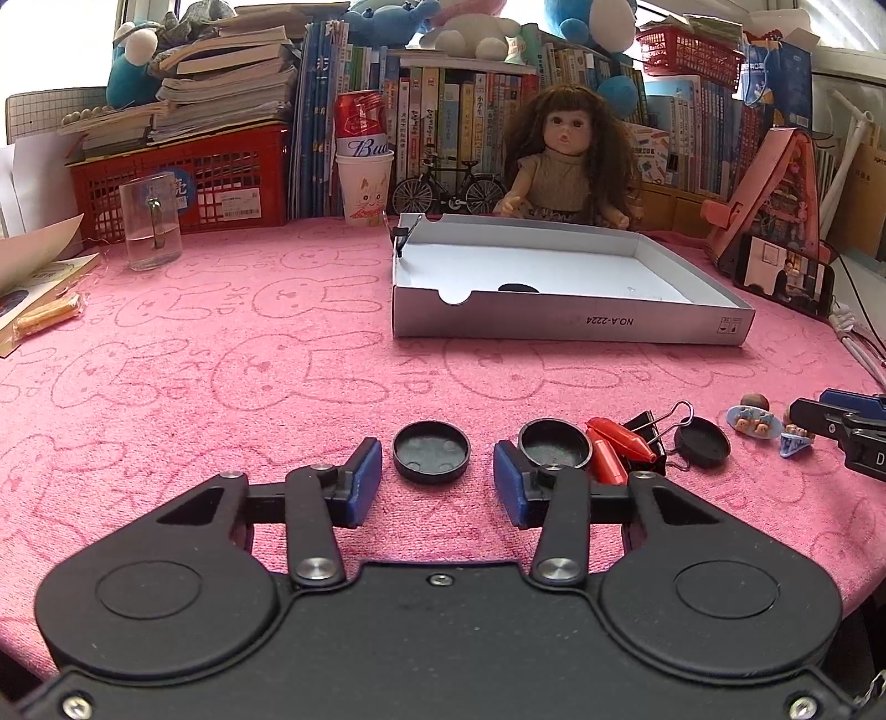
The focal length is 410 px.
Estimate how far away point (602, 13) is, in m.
0.476
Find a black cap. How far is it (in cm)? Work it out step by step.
Position in the image: (431, 450)
Edges: (392, 453), (470, 453)
Size in pixels = 470 - 392 = 78 px
Actual size ≈ 3.4 cm
Depth = focal length * actual size / size in pixels = 410 * 3.4 / 78 = 17.9 cm
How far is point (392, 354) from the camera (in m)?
0.251
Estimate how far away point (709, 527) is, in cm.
6.3
